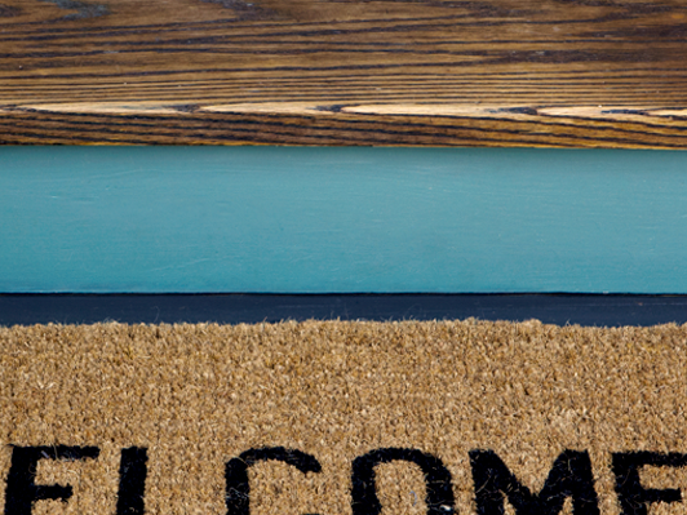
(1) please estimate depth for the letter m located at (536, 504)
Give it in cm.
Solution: 78.8
